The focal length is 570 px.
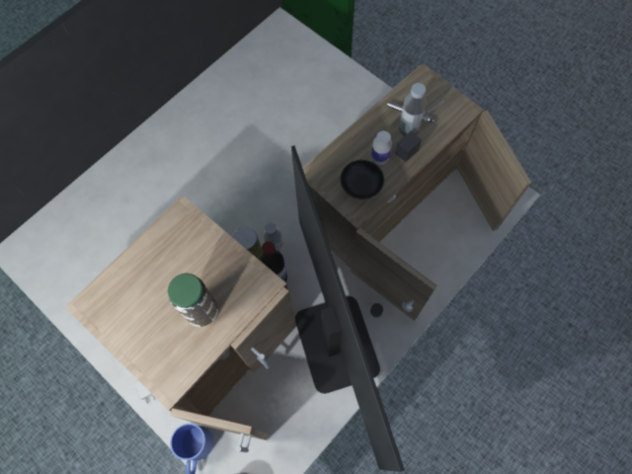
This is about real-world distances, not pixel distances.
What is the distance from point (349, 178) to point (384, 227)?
0.300 m

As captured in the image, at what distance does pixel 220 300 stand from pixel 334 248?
17.18 inches

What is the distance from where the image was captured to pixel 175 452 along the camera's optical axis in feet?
4.177

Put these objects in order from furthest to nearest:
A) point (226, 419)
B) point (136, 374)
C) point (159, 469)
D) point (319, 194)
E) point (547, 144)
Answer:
1. point (547, 144)
2. point (159, 469)
3. point (226, 419)
4. point (319, 194)
5. point (136, 374)

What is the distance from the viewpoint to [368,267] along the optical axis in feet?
4.548

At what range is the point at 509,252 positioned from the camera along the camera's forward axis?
2.316 meters

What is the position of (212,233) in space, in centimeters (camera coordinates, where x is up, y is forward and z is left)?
(0.7, 121.9, 22.0)

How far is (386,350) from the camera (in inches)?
57.03

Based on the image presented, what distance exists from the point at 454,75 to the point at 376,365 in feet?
5.535

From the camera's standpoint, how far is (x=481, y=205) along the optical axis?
1569 millimetres

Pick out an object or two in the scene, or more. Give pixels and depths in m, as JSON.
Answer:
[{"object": "bottle", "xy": [274, 236], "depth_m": 1.441}, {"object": "monitor", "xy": [340, 330], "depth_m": 1.186}, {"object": "block", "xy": [408, 146], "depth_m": 1.281}]

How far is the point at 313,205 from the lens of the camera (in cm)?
106.9

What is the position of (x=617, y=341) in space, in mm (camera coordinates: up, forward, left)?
(-397, 2177, -1150)

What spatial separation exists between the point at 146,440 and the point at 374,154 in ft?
4.662

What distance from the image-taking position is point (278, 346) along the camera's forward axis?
1.457 meters

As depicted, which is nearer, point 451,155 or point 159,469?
point 451,155

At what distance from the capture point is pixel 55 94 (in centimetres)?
138.2

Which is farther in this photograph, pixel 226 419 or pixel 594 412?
pixel 594 412
